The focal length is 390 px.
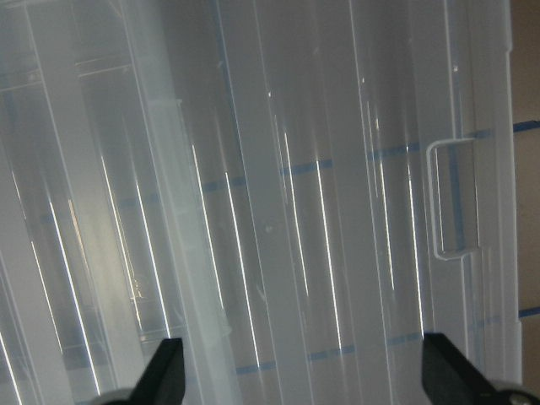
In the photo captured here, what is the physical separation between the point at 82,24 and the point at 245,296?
1.175 ft

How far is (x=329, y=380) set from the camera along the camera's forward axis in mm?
510

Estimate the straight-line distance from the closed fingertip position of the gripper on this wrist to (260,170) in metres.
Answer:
0.313

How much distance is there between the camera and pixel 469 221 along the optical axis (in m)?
0.480

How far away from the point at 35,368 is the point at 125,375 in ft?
0.368

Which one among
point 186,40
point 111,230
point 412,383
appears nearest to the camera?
point 186,40

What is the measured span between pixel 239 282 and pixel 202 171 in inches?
5.58

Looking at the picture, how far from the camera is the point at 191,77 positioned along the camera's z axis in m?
0.435

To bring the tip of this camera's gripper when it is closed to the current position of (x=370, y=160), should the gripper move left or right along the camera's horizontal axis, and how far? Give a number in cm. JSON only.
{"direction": "right", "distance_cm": 10.5}

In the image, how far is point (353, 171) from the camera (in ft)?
1.518

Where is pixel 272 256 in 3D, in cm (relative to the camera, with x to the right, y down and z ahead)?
(0.0, 6.6, 47.7)

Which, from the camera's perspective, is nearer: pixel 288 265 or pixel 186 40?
pixel 186 40

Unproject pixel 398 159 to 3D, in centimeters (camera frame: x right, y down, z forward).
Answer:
(14.9, -5.0, 46.2)

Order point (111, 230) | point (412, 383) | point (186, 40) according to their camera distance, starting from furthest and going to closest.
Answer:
point (412, 383), point (111, 230), point (186, 40)

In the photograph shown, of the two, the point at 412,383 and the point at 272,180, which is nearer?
the point at 272,180

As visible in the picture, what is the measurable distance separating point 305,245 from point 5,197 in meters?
0.352

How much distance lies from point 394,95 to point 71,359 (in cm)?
50.5

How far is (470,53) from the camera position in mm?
444

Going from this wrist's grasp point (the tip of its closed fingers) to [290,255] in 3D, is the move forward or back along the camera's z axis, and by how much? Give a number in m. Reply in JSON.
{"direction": "forward", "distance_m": 0.317}

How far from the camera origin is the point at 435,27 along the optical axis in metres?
0.437

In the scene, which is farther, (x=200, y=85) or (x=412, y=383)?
(x=412, y=383)

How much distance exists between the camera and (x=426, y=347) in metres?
0.141

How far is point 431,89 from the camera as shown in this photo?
1.474 feet

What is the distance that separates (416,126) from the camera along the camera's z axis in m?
0.456

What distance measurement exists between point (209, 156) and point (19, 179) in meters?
0.217

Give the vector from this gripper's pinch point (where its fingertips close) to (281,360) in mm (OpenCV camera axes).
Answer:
(1, 145, 342)

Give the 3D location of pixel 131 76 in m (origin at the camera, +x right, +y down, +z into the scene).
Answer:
(-0.155, -0.139, 0.432)
